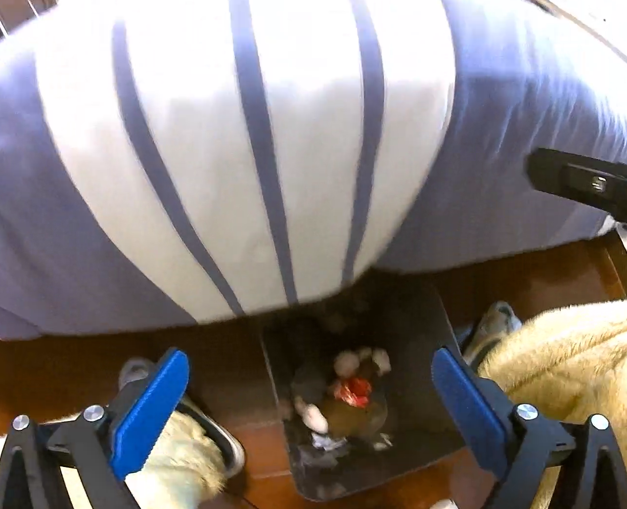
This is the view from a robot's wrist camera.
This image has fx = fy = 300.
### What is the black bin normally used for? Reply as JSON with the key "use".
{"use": "holding or storing items"}

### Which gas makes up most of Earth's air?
Nitrogen

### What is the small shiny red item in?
The small shiny red item is in the black bin.

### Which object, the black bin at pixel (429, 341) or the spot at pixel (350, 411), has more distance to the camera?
spot at pixel (350, 411)

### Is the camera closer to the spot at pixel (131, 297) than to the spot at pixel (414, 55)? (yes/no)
No.

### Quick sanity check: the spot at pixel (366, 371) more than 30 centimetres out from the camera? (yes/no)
Yes.

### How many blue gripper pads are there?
There are two blue gripper pads.

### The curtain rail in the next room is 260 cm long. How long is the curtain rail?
260 cm

